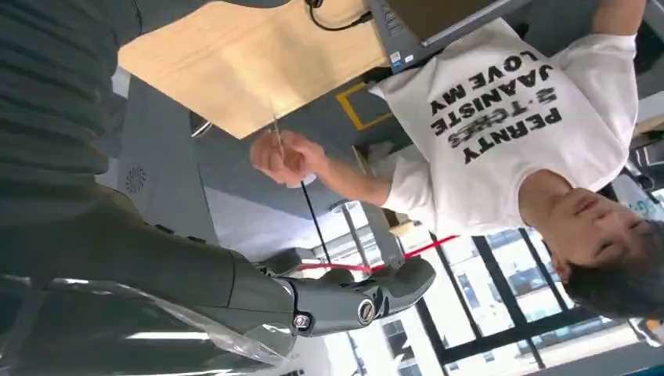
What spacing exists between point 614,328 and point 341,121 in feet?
12.20

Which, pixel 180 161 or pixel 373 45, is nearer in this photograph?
pixel 373 45

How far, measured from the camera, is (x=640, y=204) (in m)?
1.52

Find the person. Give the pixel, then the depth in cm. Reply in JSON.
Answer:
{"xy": [501, 117], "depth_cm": 71.3}

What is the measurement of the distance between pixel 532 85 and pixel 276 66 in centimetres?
52.8

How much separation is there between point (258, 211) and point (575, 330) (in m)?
3.69

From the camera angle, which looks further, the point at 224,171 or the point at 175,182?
the point at 224,171

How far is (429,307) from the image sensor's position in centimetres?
462.5

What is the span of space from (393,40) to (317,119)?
5.315 feet

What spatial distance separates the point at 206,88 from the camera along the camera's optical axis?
51.8 centimetres

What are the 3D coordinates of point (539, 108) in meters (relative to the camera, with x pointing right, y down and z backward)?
(0.419, -0.167, -0.684)

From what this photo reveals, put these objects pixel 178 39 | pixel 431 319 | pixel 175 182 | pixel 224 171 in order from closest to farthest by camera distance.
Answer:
pixel 178 39
pixel 175 182
pixel 224 171
pixel 431 319

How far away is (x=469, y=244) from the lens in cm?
456.9

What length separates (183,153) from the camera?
4.026 ft

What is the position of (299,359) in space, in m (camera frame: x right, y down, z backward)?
(-0.429, 2.157, -4.287)

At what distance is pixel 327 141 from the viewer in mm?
2482

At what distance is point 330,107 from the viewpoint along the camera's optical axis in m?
2.08

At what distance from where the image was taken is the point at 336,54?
1.822 ft
